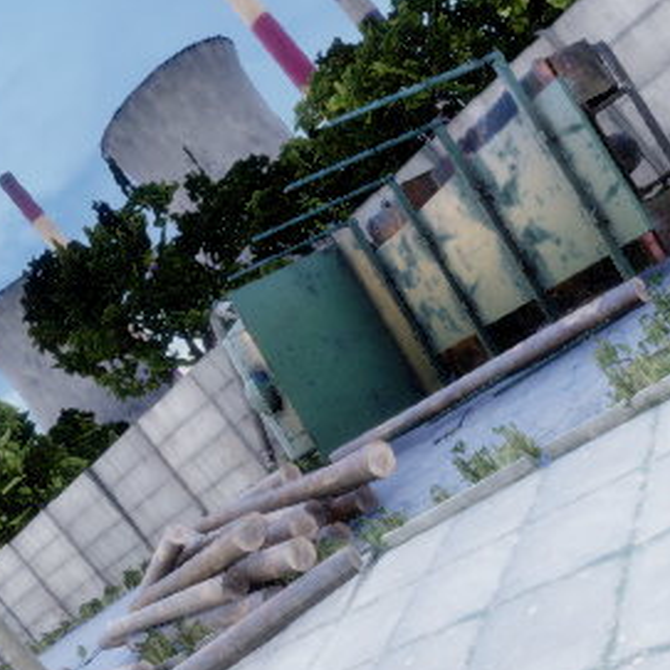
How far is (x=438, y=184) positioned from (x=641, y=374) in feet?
21.2

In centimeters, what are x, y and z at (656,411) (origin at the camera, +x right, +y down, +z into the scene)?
(236, 61, 603)

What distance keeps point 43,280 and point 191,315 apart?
463 centimetres

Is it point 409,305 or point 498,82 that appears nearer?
point 409,305

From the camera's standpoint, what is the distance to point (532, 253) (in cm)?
1067

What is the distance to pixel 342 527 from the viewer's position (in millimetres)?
8816

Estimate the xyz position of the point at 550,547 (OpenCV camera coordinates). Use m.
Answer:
(1.38, 1.41, 5.15)

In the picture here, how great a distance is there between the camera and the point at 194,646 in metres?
9.29

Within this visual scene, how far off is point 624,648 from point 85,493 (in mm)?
22862

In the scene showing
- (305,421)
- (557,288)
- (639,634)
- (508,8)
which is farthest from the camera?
(508,8)

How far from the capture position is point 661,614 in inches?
144

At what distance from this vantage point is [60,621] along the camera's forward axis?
25.8m

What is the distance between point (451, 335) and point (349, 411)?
2.15m

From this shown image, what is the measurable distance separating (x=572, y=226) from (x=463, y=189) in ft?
5.89

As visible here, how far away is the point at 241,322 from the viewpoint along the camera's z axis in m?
14.1

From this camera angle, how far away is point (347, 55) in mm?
18642

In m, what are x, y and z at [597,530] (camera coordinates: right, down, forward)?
(1.60, 1.23, 4.91)

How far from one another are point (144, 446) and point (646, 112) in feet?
55.3

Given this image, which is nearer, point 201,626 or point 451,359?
point 201,626

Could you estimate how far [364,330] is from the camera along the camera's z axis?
14.0 metres

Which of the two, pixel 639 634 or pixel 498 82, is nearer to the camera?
pixel 639 634

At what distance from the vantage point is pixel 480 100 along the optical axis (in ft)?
51.4

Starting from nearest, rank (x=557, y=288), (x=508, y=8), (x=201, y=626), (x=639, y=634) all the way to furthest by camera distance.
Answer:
(x=639, y=634)
(x=201, y=626)
(x=557, y=288)
(x=508, y=8)
